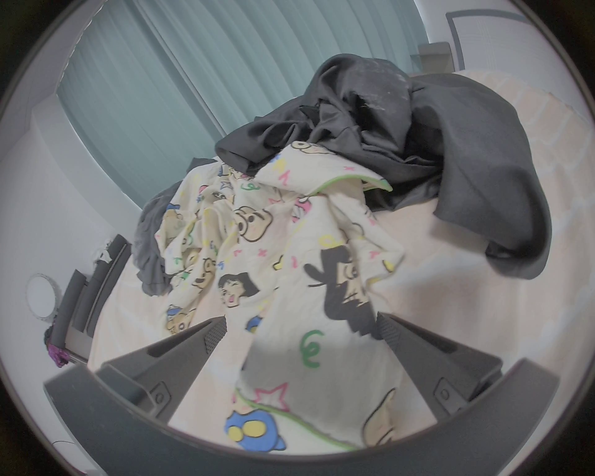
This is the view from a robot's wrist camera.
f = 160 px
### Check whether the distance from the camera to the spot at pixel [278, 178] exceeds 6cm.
yep

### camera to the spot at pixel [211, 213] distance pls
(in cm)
about 17.6cm

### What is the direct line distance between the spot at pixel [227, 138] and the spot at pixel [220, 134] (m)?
about 1.228m

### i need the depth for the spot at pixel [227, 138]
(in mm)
about 165mm

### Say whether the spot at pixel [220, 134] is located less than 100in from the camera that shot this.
yep

